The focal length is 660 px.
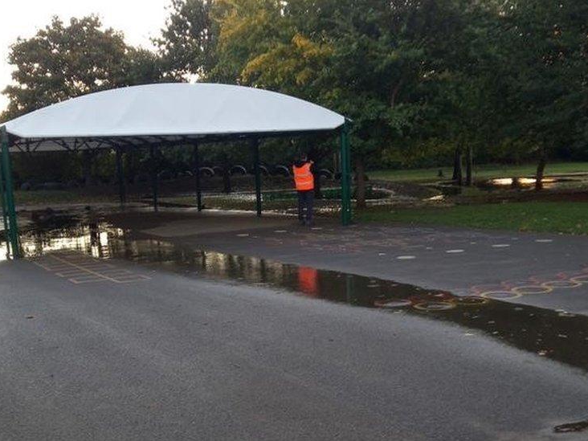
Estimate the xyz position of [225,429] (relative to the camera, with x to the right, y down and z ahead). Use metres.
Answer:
(-0.47, 1.43, 4.54)

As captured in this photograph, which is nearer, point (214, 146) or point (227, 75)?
point (227, 75)

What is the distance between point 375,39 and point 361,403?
53.9ft

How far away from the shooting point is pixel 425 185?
114 ft

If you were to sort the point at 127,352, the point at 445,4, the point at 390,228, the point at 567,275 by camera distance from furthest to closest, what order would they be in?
the point at 445,4, the point at 390,228, the point at 567,275, the point at 127,352

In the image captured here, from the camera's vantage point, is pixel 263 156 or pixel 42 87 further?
pixel 42 87

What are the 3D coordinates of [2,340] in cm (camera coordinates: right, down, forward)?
(-310, 128, 696)

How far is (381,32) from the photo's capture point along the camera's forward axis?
1931 centimetres

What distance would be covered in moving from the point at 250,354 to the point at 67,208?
2497 centimetres

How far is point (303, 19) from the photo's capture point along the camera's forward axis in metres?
19.9

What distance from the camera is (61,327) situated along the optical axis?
750 cm

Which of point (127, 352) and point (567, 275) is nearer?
point (127, 352)

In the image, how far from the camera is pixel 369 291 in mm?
8968

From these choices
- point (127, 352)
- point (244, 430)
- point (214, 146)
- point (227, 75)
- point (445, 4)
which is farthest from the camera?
point (214, 146)

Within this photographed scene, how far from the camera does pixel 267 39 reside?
66.6 ft

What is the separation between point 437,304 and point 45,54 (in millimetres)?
35629

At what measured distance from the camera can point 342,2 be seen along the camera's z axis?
19432 millimetres

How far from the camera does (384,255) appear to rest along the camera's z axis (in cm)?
1204

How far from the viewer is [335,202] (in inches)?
1061

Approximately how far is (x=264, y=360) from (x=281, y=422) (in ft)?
4.70

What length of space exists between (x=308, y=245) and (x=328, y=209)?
9.51m

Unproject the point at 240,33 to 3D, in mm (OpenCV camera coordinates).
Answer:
(-1704, -5959, 21112)

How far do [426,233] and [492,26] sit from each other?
413 inches
